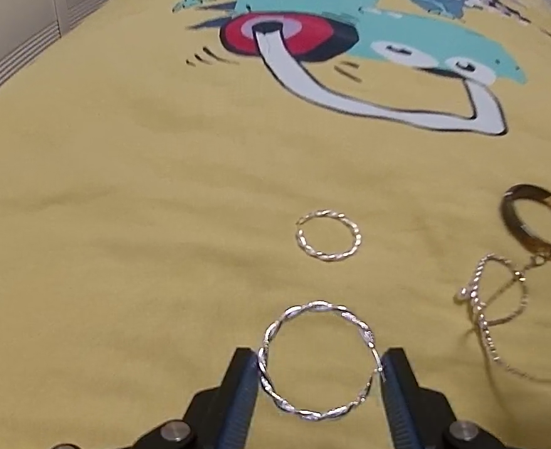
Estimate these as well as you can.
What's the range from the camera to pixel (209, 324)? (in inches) around 7.9 in
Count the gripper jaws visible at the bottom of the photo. There are two gripper jaws.
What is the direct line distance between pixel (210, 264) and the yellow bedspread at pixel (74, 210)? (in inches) around 4.9 in
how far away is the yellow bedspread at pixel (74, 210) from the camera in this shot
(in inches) around 10.4 in
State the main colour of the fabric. The fabric is mainly yellow.
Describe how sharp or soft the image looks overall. The image looks somewhat soft and grainy, with little fine detail.
